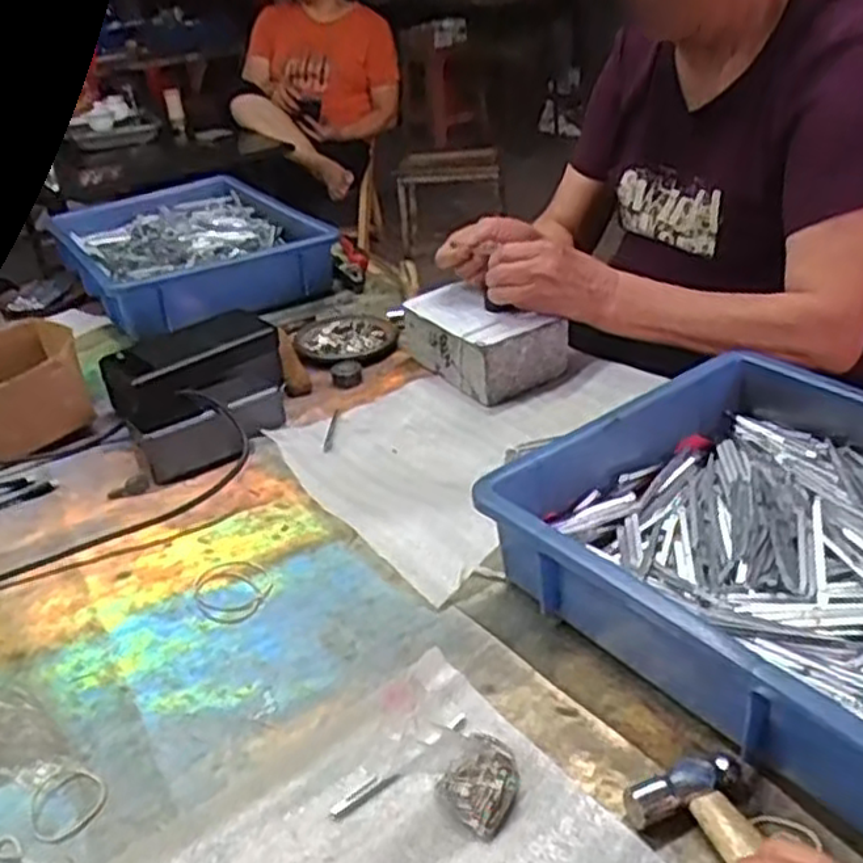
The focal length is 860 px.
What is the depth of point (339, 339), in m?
0.955
